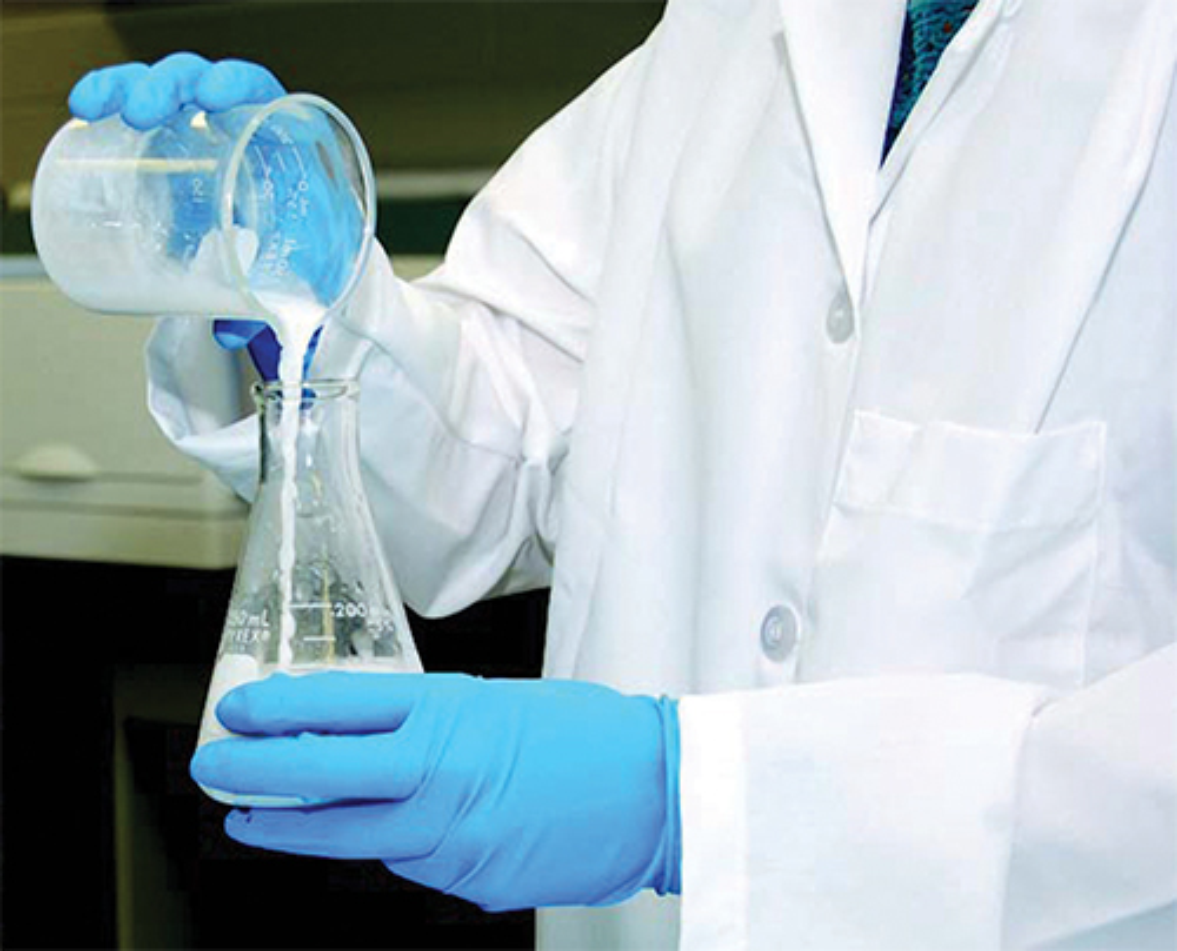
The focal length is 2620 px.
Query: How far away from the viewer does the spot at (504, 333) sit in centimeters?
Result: about 117.3 centimeters
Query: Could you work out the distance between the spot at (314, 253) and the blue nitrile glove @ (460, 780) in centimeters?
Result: about 22.1 centimeters
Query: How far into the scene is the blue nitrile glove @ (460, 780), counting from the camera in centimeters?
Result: about 86.3 centimeters
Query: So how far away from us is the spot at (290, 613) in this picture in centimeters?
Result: about 91.5 centimeters
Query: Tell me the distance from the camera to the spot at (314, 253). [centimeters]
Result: about 97.1 centimeters
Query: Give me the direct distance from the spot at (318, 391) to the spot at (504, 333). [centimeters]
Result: about 26.3 centimeters
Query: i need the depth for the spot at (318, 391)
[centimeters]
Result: about 91.9 centimeters
